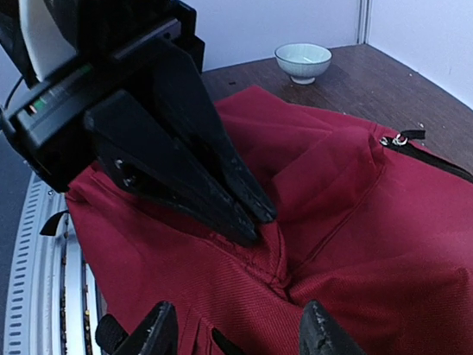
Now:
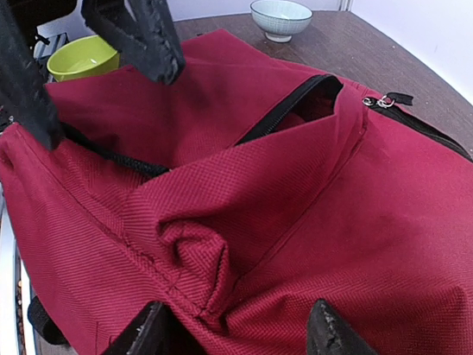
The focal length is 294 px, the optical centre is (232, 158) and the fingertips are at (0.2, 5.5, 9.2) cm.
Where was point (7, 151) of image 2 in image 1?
[80, 191]
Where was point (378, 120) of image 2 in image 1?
[394, 157]
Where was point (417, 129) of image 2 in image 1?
[428, 161]
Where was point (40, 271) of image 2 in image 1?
[115, 287]
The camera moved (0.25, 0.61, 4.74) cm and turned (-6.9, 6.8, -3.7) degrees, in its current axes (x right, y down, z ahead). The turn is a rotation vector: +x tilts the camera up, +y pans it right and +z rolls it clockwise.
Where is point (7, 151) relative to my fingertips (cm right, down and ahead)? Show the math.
Match in image 1: (80, 191)
Lens distortion: too large to triangulate
Estimated depth ≈ 15.7 cm
Right of the camera ≈ -15.1 cm
Down from the camera ≈ -0.4 cm
Offset = (right, down, depth) − fingertips = (-15.1, -0.4, 15.7) − (0.2, 5.5, 9.2) = (-15.3, -5.9, 6.5) cm
Between the fingers? no
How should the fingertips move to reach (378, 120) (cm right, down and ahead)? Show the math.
Match in image 1: (394, 157)
Lens distortion: too large to triangulate
Estimated depth ≈ 24.2 cm
Right of the camera ≈ 13.3 cm
Down from the camera ≈ -3.4 cm
Offset = (right, down, depth) − fingertips = (13.3, -3.4, 24.2) − (0.2, 5.5, 9.2) = (13.1, -8.9, 15.0) cm
Between the fingers? no
